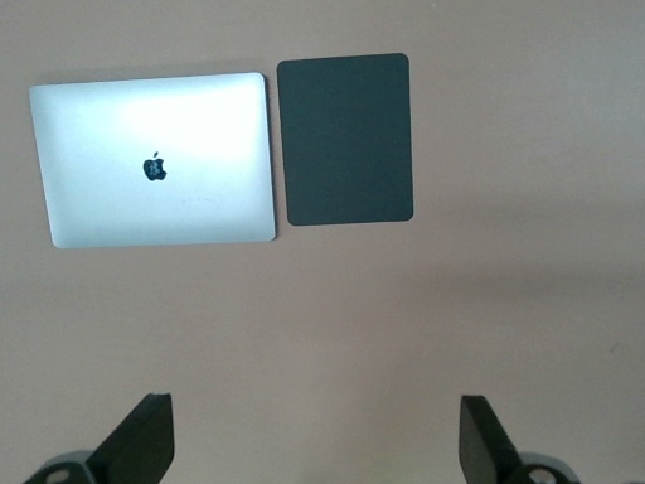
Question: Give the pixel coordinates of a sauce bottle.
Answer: The camera can't see the sauce bottle from here.

Question: Say whether the spot at pixel 567,348 is located less than 40 cm from the camera that shot this.
Answer: no

Question: How far is the spot at pixel 383,372 from me, looking through this camera?
Answer: approximately 67.5 cm

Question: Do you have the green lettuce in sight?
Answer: no

Question: Can you see the laptop?
Answer: yes

